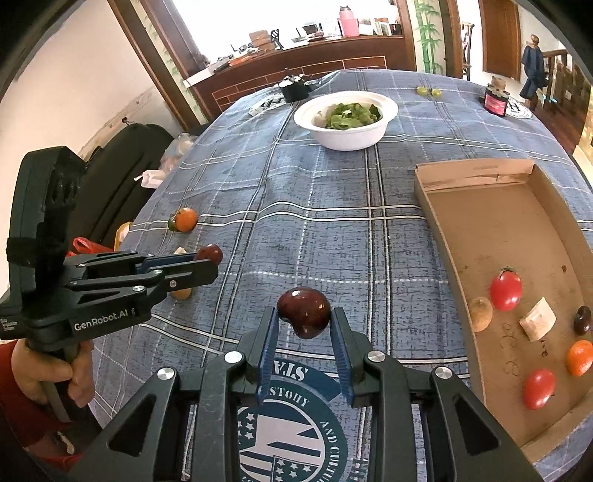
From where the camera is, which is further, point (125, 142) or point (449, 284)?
point (125, 142)

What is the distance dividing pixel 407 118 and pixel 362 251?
0.287 meters

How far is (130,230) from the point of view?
356mm

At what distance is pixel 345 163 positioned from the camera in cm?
28.8

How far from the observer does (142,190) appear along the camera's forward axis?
0.952m

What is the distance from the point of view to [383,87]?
39.9 cm

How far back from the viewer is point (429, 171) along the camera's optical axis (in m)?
0.205

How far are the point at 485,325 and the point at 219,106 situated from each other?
1.527 metres

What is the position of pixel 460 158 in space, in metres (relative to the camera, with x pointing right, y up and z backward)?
(0.223, 0.135, -0.243)

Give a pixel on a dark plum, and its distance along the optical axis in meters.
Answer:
(304, 312), 0.116 meters

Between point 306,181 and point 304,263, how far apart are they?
0.394 ft

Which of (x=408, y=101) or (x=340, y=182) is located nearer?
(x=340, y=182)

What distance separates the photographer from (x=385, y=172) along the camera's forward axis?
0.854 feet

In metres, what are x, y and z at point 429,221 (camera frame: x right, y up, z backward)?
(0.125, 0.033, -0.198)

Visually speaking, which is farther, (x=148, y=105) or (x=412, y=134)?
(x=148, y=105)

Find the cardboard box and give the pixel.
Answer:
(440, 222)

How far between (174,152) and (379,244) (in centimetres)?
112.2

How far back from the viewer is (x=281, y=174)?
0.302 metres

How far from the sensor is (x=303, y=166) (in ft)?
0.990
